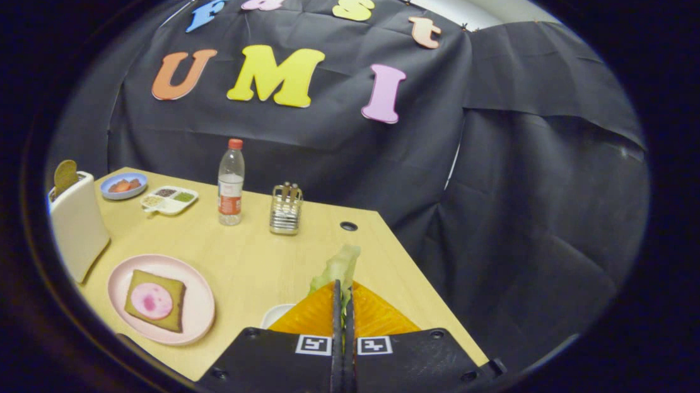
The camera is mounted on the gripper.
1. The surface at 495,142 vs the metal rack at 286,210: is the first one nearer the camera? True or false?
false
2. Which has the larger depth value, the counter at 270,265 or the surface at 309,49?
the surface at 309,49
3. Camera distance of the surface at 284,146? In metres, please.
around 0.768 metres
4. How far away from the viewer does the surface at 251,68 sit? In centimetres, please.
around 60.5 centimetres
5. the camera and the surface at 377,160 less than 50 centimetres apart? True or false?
false
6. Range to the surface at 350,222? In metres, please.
around 0.671 metres
